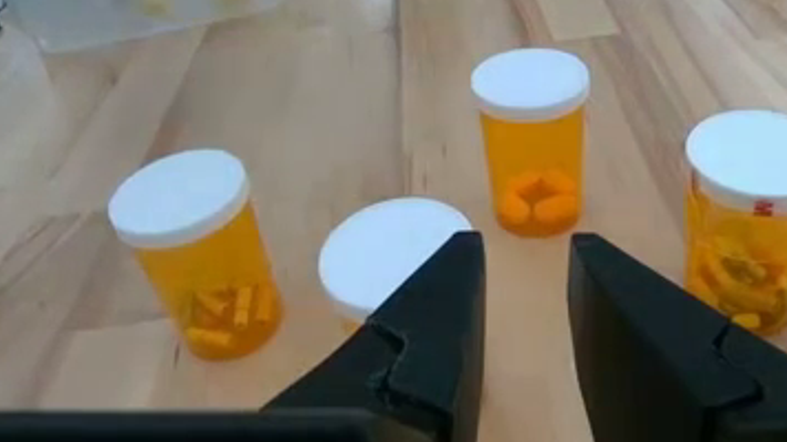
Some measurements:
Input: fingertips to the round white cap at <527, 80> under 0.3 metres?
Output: yes
